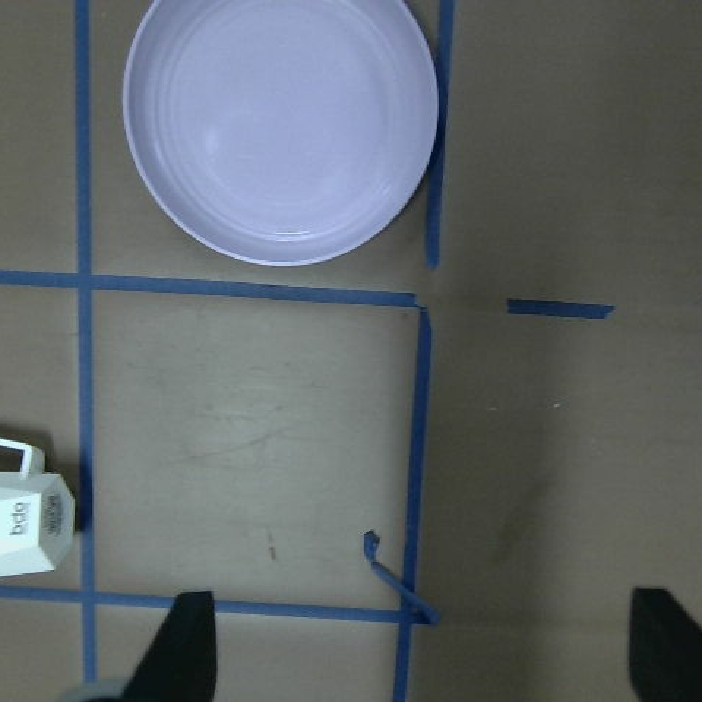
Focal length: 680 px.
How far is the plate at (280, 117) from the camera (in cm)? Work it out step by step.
Actual span: about 19.7 cm
Opposite edges: (126, 133), (435, 133)
Apparent span = 435 - 126 = 309 px
Depth = focal length * actual span / apparent span = 680 * 19.7 / 309 = 43.4 cm
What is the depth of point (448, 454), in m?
0.490
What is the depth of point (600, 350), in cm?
47.6
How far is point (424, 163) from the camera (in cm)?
43.5
